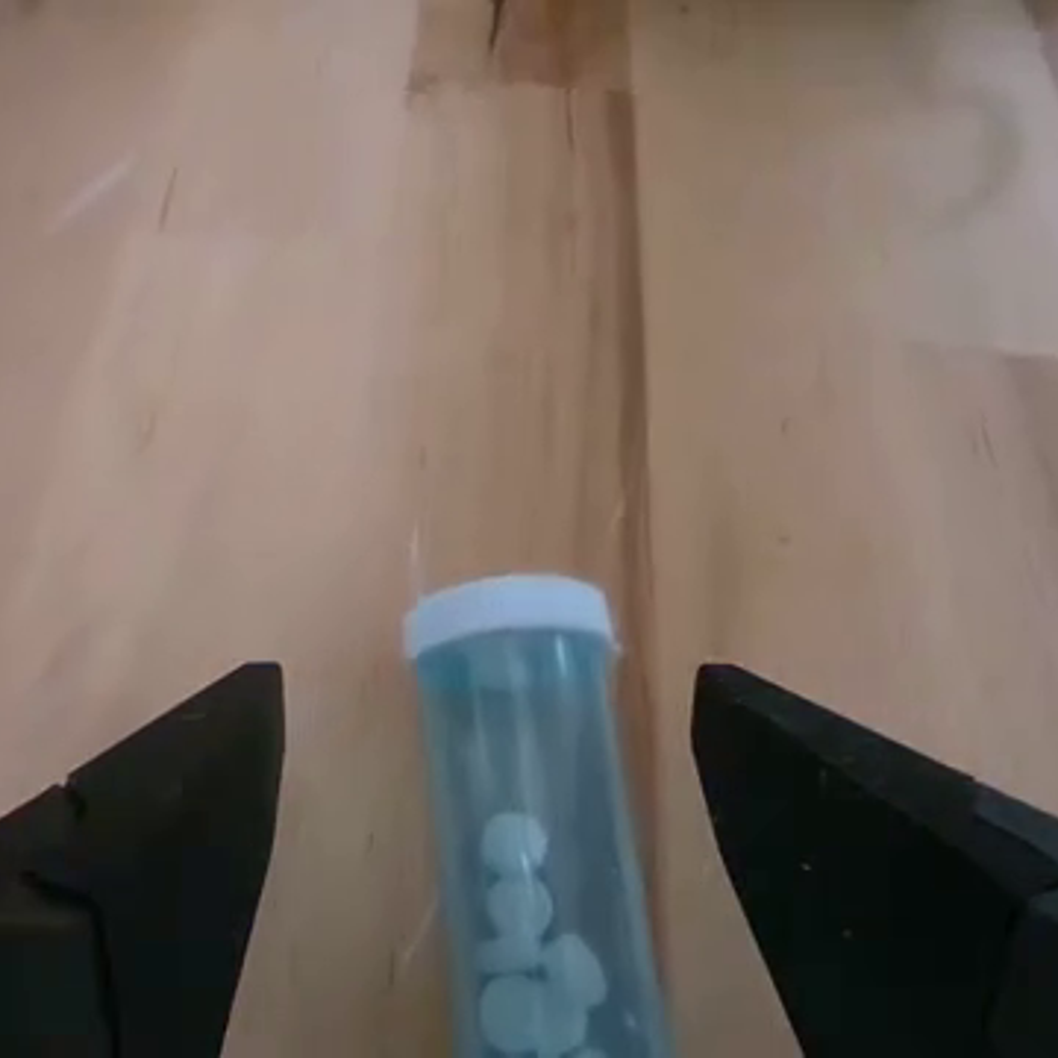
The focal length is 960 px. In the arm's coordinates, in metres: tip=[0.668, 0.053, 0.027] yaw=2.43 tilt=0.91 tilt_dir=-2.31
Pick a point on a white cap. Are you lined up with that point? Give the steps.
White cap: pixel (524, 601)
Spot straight below the gripper: (500, 707)
Offset right in the picture ≈ 0.003 m
Offset up in the picture ≈ 0.010 m
Picture right, in the arm's axes = (cos(yaw), sin(yaw)) = (cos(2.43), sin(2.43)) = (-0.757, 0.653)
Picture up, in the arm's axes = (-sin(yaw), cos(yaw)) = (-0.653, -0.757)
Move = offset right * picture right + offset up * picture up = 0.003 * (-0.757, 0.653) + 0.010 * (-0.653, -0.757) = (-0.009, -0.006) m
New position = tip + move = (0.668, 0.053) + (-0.009, -0.006) = (0.659, 0.047) m
Distance to move = sqrt((-0.009)^2 + (-0.006)^2) = 0.011 m
Lined up (within 0.02 m)? 0.011 < 0.02, so yes
